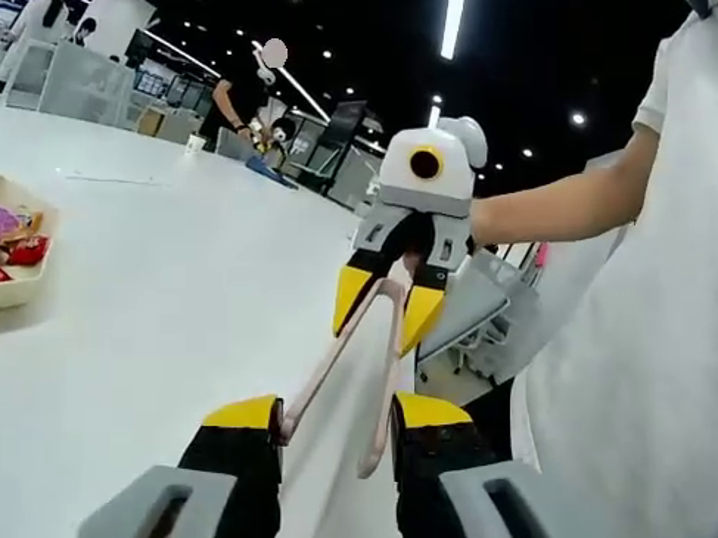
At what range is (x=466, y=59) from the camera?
2.776 m

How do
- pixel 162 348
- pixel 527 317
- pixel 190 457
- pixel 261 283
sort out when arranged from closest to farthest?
pixel 190 457 → pixel 162 348 → pixel 261 283 → pixel 527 317

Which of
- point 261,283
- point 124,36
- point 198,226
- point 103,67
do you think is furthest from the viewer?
point 124,36

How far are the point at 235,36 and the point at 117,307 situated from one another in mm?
5818

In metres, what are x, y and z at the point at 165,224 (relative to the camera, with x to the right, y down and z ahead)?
(-0.277, -0.061, 0.383)

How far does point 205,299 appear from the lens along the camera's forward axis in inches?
11.26

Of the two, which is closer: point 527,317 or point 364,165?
point 527,317

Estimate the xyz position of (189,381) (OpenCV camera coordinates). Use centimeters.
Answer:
(-11.6, 8.1, 18.4)

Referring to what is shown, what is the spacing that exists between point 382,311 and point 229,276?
0.932 feet

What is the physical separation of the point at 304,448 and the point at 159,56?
6.112 metres

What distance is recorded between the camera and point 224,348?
24.0cm

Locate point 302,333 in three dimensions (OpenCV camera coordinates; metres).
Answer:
(-0.061, 0.072, 0.336)

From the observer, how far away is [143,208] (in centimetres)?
38.3

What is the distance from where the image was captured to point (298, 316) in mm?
367

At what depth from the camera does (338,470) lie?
0.182 metres

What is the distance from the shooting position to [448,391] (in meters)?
2.021

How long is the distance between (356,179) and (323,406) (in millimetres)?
5453

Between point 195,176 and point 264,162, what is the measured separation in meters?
0.959

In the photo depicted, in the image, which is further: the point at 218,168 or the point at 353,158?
the point at 353,158

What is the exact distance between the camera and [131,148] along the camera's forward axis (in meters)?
0.672

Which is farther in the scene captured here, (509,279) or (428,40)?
(428,40)

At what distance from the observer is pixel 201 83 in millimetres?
4251

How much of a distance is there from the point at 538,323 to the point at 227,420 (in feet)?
8.842
